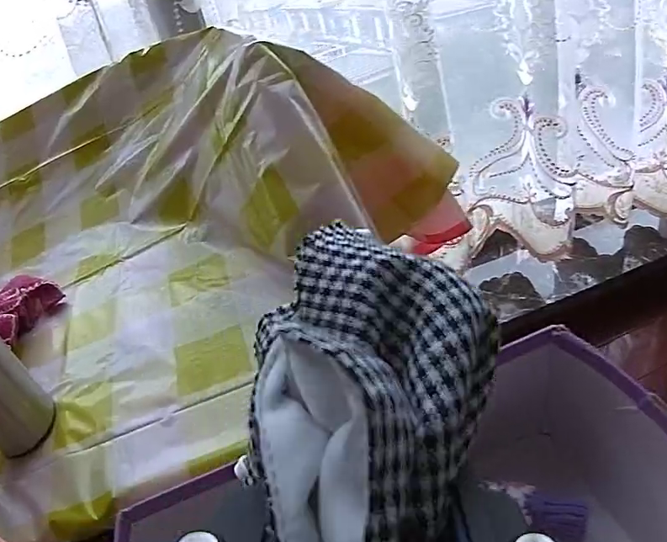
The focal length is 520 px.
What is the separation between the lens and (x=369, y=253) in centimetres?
11.9

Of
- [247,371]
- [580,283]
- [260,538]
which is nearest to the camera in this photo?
[260,538]

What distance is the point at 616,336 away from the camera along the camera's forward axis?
1042mm

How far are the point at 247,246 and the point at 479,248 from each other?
28.69 inches

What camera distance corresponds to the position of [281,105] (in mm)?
415

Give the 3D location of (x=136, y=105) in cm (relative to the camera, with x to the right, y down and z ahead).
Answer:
(-27.6, -23.4, 66.5)

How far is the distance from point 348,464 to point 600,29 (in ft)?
3.313

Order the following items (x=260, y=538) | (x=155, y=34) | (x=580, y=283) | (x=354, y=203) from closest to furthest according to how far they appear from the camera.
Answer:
(x=260, y=538) → (x=354, y=203) → (x=155, y=34) → (x=580, y=283)

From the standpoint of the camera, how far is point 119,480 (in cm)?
29.5

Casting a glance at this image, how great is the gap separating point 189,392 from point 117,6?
0.633 metres

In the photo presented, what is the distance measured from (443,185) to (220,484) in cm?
40.8

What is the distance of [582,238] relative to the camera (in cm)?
114.1

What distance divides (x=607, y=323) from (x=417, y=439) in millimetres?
1165

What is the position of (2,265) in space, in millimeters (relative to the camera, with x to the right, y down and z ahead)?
(-433, -15, 579)

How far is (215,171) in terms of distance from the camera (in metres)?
0.476

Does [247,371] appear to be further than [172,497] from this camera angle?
Yes

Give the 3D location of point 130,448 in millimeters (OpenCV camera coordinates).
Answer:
(-138, 116, 315)

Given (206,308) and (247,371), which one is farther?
(206,308)

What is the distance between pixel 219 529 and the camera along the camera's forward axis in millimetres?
85

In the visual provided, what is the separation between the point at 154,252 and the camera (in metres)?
0.509

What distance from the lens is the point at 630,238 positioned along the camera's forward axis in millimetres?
1131

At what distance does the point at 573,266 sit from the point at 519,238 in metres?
0.197
